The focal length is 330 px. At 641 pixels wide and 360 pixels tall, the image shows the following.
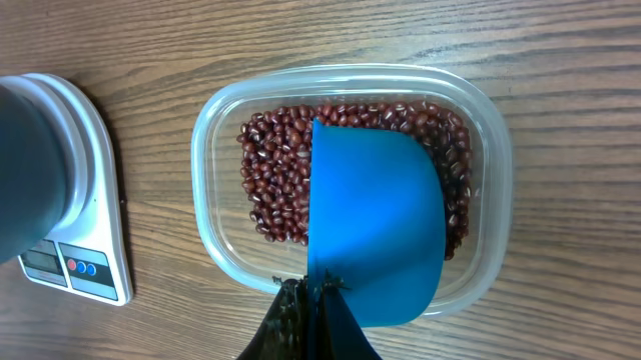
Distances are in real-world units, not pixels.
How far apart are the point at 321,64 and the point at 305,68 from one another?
0.01m

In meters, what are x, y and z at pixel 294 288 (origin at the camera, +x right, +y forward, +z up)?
(-0.006, 0.085, -0.029)

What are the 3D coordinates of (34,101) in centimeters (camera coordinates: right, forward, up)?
(-23.0, 26.2, 6.3)

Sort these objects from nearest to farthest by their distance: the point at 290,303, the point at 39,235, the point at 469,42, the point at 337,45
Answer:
the point at 290,303 → the point at 469,42 → the point at 337,45 → the point at 39,235

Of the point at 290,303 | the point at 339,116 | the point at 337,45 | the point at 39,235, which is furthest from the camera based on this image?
the point at 39,235

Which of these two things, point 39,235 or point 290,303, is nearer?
point 290,303

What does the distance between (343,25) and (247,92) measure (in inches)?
3.62

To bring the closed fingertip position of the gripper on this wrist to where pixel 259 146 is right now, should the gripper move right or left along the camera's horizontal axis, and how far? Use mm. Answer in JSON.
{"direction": "left", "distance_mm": 34}

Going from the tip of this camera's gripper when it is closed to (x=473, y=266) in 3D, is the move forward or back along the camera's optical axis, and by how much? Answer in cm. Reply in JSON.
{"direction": "forward", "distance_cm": 5.1}

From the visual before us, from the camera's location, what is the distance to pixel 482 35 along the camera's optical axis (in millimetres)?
187

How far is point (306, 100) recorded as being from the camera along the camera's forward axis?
173 millimetres

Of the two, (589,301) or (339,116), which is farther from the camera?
(589,301)

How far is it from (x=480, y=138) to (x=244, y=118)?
127 millimetres

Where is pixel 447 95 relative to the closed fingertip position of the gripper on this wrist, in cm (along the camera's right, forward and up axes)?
(5.4, 4.0, 6.9)

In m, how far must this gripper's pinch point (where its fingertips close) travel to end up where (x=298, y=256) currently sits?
0.16

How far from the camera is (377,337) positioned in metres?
0.24

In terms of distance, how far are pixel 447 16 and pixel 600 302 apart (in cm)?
19.1

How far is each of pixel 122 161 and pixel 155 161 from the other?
0.04 meters

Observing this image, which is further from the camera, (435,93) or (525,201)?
(525,201)

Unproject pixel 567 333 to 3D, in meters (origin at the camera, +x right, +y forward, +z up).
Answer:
(0.153, 0.198, -0.095)

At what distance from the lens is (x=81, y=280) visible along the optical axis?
329mm

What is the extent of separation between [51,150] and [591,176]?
36.9 centimetres

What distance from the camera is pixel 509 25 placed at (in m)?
0.18

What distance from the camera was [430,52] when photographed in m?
0.20

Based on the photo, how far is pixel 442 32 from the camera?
194 mm

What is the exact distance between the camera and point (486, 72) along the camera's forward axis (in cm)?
18.9

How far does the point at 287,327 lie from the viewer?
65 mm
